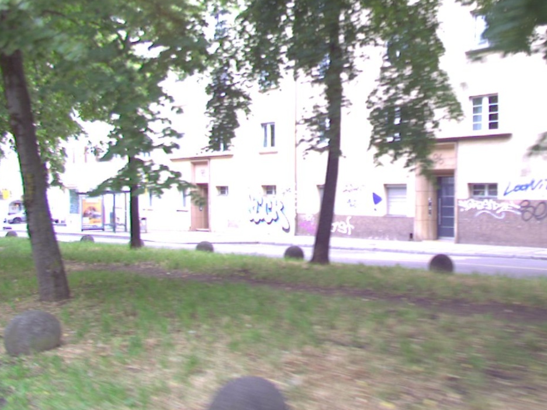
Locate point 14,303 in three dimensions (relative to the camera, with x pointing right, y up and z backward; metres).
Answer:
(-3.29, -1.24, -8.31)

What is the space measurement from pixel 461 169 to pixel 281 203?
10.0 metres

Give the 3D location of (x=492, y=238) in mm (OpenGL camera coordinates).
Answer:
(7590, -1143, -19247)

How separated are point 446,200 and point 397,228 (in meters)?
2.23

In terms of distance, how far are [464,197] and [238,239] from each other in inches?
440

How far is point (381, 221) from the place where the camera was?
2320cm

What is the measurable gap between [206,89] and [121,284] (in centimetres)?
440

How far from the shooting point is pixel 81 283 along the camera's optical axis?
31.7 feet

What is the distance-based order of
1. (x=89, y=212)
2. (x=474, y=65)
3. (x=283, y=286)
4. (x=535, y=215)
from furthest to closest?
(x=89, y=212)
(x=535, y=215)
(x=283, y=286)
(x=474, y=65)

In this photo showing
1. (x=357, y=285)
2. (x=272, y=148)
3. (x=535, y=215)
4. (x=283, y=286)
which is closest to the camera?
(x=357, y=285)

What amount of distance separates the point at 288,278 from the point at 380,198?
14786mm

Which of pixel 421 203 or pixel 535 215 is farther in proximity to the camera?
pixel 421 203

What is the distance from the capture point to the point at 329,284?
326 inches

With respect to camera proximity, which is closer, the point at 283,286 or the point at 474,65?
the point at 474,65

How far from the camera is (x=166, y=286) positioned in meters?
8.74

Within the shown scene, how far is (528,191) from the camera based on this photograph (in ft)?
59.7

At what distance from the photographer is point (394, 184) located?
22840 millimetres

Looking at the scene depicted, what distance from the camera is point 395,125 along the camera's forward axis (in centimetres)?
844

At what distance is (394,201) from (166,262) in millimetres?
12189

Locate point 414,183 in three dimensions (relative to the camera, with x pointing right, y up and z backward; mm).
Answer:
(5431, 794, -21951)

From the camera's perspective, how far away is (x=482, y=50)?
10.2 ft

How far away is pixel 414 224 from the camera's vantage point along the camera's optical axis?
21.8 meters

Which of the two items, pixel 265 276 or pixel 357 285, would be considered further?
pixel 265 276
